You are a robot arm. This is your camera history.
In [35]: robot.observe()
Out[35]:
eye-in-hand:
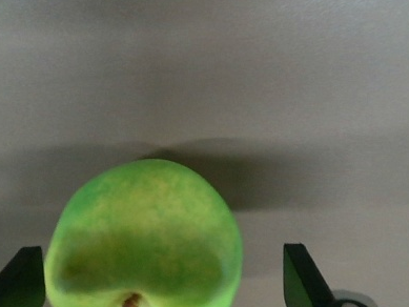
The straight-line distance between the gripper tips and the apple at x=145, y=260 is 2 cm.
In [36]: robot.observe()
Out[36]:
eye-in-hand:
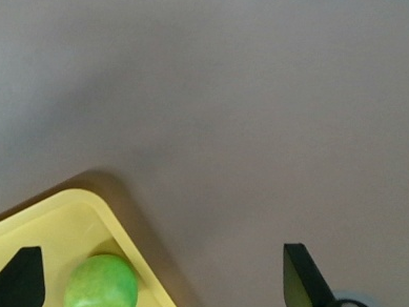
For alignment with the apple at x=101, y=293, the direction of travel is left.
